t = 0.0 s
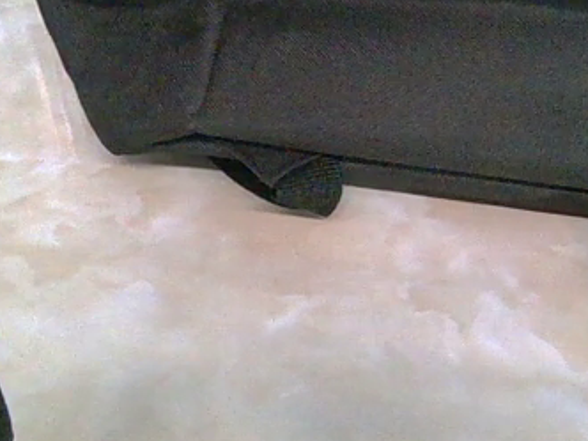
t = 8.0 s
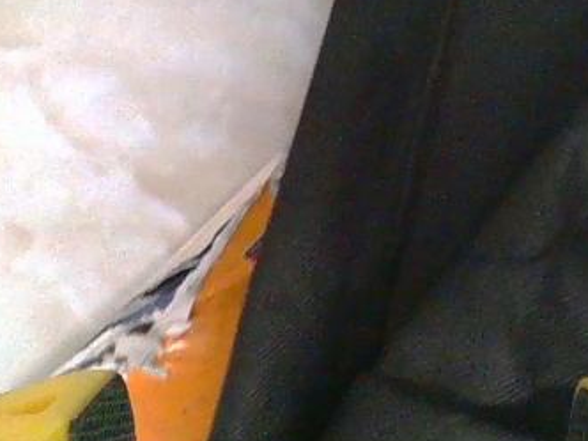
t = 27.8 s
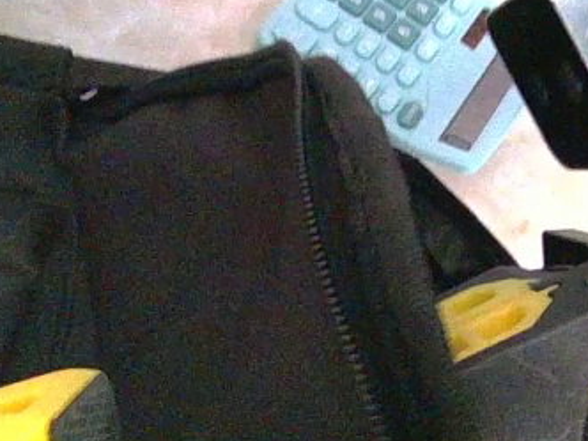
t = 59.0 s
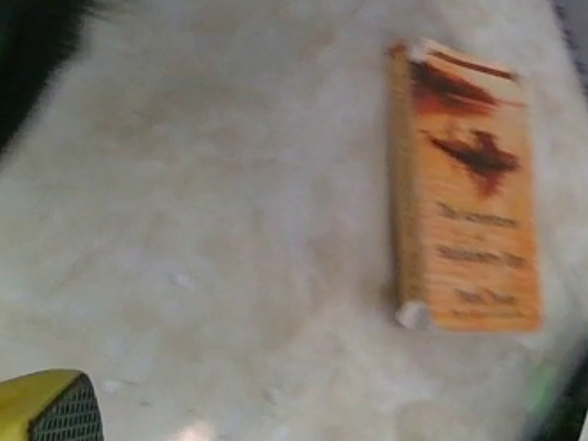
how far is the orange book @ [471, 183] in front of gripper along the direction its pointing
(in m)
0.305 m
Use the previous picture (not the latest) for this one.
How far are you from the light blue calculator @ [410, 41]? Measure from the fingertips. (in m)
0.324 m
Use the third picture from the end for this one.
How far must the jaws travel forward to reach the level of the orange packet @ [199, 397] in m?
0.110 m
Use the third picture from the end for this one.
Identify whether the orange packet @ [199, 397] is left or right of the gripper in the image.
Left
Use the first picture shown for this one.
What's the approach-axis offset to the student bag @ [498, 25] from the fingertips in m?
0.135 m
